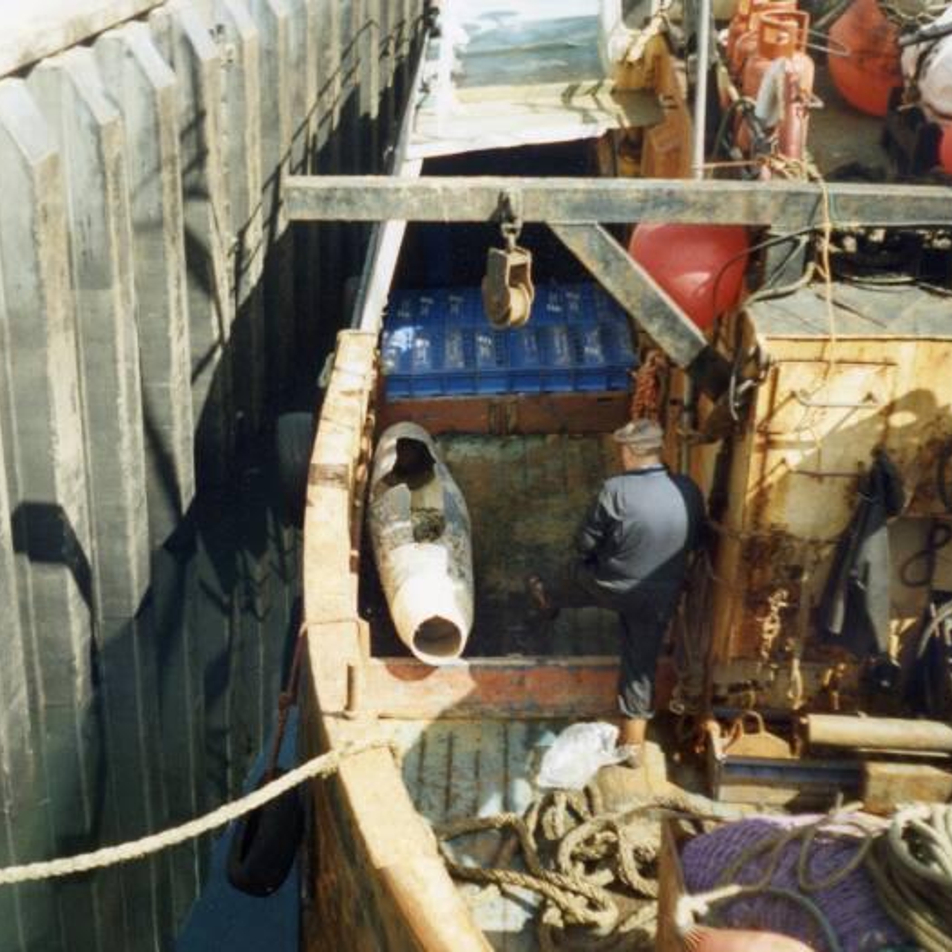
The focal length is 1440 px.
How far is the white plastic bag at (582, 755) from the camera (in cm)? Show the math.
Edges: (535, 786), (616, 726)
True span ≈ 38.3 cm
Span in pixels = √((616 - 535)² + (786 - 726)²) = 101 px
Depth = focal length · true span / span in pixels = 1440 · 38.3 / 101 = 546.1 cm
